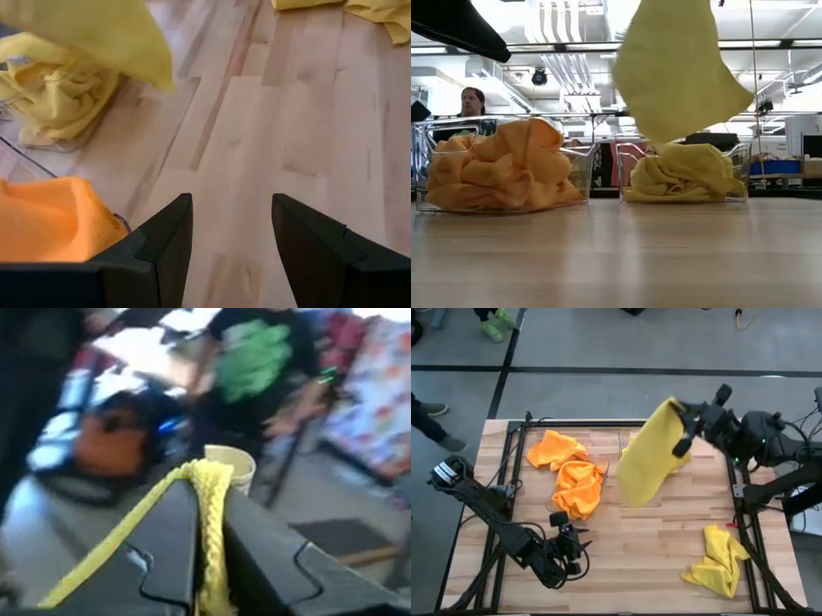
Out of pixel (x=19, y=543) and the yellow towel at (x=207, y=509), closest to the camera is the yellow towel at (x=207, y=509).
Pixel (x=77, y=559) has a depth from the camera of 2.49 m.
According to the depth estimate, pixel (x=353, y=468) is 5.05 m from the camera.
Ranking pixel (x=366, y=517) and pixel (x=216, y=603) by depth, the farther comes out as pixel (x=366, y=517).
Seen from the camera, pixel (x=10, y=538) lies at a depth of 2.44 m.
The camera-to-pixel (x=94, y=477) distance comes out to 3.37 m.
